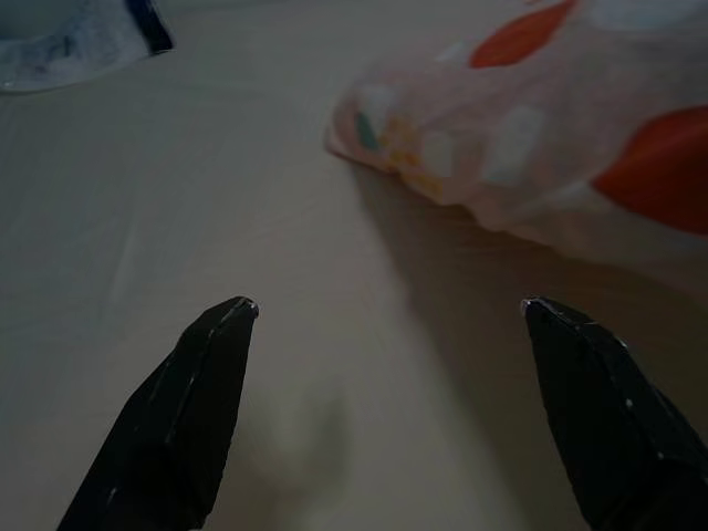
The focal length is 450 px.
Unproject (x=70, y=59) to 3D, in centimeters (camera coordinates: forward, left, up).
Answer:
(75.4, 48.7, 34.9)

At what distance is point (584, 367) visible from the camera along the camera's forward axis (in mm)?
82

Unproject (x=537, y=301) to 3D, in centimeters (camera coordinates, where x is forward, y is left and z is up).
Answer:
(10.6, -4.2, -0.8)

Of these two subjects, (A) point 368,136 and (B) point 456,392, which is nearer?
(B) point 456,392

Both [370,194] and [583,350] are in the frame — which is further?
[370,194]

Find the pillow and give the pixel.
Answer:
(530, 123)

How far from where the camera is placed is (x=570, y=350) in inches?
3.46

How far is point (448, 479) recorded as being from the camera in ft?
1.082

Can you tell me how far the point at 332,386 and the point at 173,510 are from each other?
12.46 inches

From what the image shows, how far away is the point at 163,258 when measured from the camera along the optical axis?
0.492m

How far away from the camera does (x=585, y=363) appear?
0.270 ft

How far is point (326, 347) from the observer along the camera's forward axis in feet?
1.309

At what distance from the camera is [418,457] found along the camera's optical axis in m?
0.341

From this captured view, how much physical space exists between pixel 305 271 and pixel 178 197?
0.211 metres

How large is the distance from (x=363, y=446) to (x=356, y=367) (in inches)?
2.52

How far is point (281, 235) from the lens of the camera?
47.8 cm

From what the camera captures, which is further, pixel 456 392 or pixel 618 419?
pixel 456 392

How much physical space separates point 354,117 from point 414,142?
139mm
